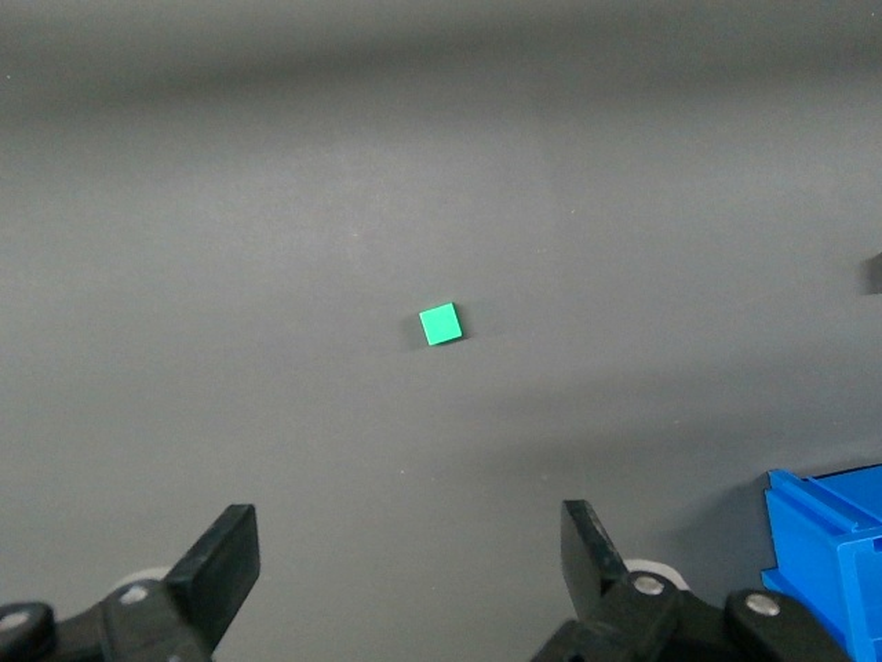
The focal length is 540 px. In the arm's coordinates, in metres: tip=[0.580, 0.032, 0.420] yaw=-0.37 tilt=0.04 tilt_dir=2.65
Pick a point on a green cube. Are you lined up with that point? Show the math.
Green cube: at (438, 322)
Spot straight below the gripper: (451, 361)
Offset right in the image ≈ -0.011 m
Offset up in the image ≈ 0.046 m
Image right, in the arm's axes = (cos(yaw), sin(yaw)) = (cos(-0.37), sin(-0.37)) = (0.932, -0.362)
Image up, in the arm's axes = (-sin(yaw), cos(yaw)) = (0.362, 0.932)
Move = offset right × image right + offset up × image up = -0.011 × (0.932, -0.362) + 0.046 × (0.362, 0.932) = (0.006, 0.047) m
Target = tip + move = (0.580, 0.032) + (0.006, 0.047) = (0.586, 0.079) m
Distance to move = √(0.006² + 0.047²) = 0.047 m
Lined up (within 0.02 m)? 0.047 ≥ 0.02, so no
